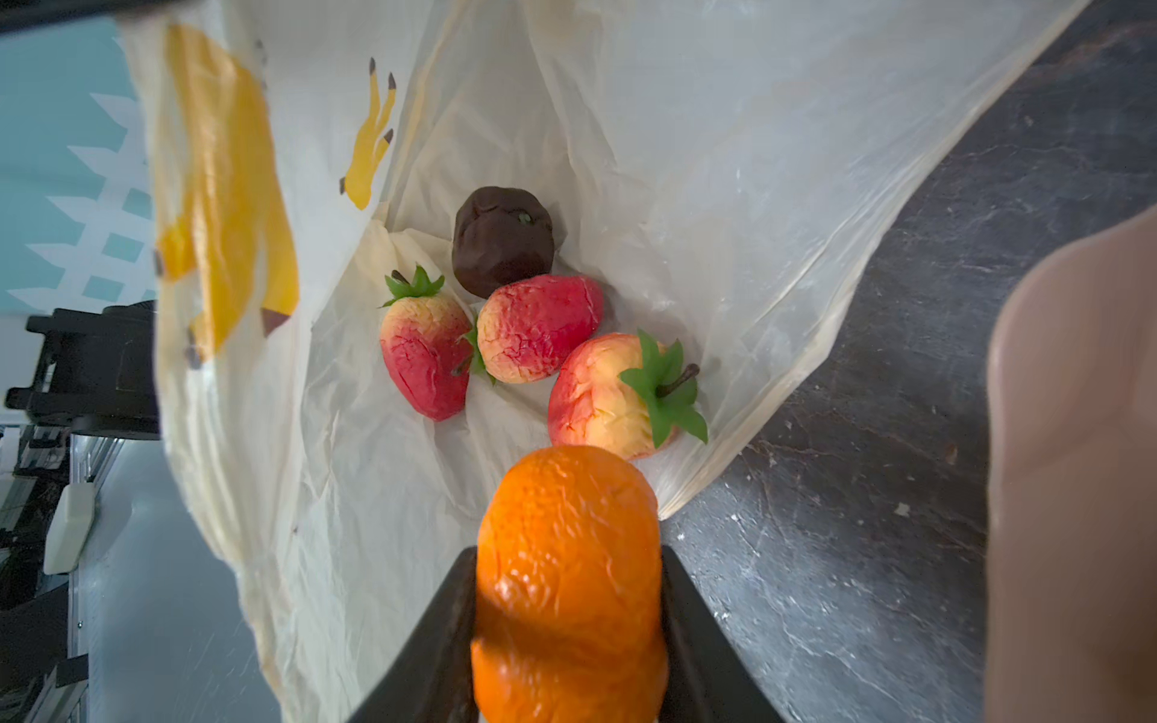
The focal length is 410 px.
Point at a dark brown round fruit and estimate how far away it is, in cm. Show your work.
Pixel: (504, 229)
Edge pixels: (453, 242), (553, 242)
Apparent span = 553 - 453 = 100 px
Physical span ≈ 5.8 cm
Distance = focal length · physical span / apparent span = 410 · 5.8 / 100 = 23.8 cm
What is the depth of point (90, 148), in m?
0.451
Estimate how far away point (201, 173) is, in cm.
6.6
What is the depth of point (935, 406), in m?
0.153
